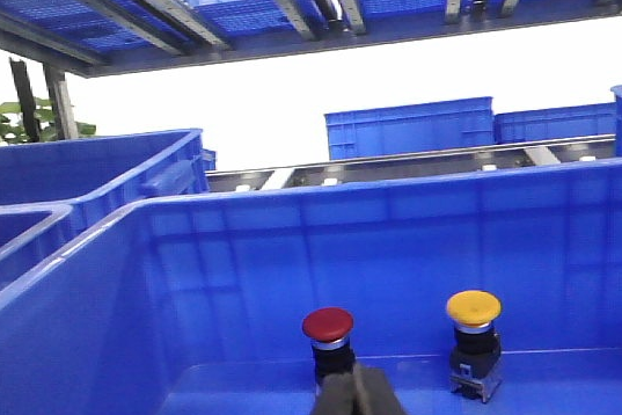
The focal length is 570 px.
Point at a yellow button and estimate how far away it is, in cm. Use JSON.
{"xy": [472, 307], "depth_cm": 41.7}
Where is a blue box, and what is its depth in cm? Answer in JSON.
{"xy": [452, 124], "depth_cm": 146.3}
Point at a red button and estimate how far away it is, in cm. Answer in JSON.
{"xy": [328, 324], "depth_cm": 42.3}
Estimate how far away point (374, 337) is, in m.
0.497
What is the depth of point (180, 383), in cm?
50.0
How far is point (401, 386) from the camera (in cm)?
46.8
